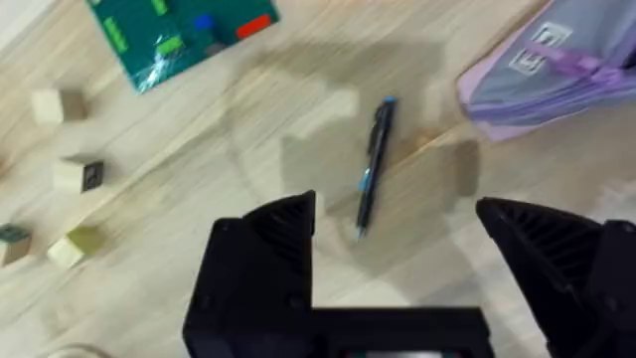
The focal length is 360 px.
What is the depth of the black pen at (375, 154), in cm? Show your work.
Physical size ~ 13.5 cm
Endpoints: (357, 231), (389, 97)
Size in pixels = sqrt((389 - 357)**2 + (231 - 97)**2) = 138 px
Distance = focal length * physical size / size in pixels = 360 * 13.5 / 138 = 35.2 cm
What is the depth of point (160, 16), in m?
0.34
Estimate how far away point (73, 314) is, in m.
0.43
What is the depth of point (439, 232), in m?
0.37
